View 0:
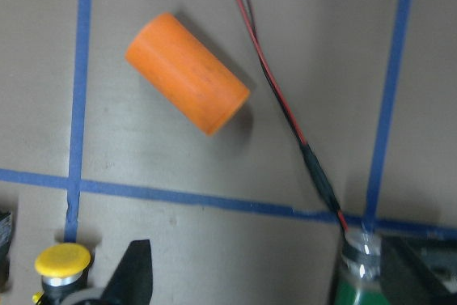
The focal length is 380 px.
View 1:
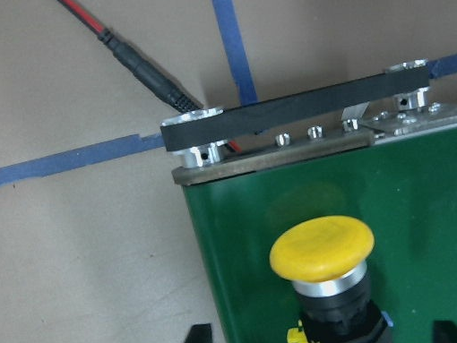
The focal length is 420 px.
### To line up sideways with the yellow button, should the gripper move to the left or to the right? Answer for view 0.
left

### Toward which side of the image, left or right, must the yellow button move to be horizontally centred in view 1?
left

